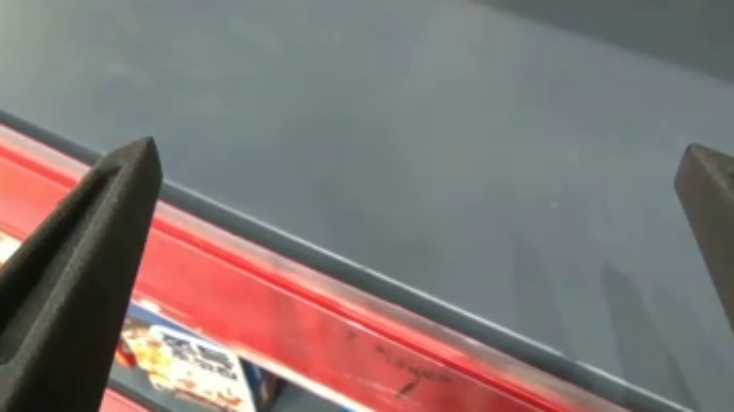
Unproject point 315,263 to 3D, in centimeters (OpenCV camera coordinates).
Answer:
(-1.8, 2.0, 23.3)

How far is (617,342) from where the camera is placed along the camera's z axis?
218 millimetres

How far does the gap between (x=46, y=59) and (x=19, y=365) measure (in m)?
0.236

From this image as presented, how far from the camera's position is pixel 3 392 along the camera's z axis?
0.074 metres

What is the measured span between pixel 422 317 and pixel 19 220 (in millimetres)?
176

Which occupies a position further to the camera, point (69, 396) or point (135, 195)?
point (135, 195)

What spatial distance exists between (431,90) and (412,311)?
9.6cm

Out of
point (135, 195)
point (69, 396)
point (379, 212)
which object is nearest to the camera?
point (69, 396)

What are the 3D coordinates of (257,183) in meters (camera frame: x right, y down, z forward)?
(-0.040, -0.008, 0.246)

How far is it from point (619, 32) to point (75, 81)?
232mm

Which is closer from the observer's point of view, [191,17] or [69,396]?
[69,396]

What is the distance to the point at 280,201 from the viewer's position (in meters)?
0.242

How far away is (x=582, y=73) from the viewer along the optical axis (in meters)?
0.283

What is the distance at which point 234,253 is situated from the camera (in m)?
0.246

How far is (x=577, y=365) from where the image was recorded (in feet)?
0.701

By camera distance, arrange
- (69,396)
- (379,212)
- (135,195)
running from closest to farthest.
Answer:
(69,396) < (135,195) < (379,212)

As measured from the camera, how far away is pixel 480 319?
0.725 ft

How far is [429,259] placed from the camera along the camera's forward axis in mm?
232

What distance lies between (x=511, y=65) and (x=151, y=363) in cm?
42.8

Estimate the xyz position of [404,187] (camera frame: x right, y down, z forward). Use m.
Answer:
(0.013, -0.007, 0.248)

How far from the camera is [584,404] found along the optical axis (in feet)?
0.713

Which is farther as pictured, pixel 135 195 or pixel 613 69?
pixel 613 69
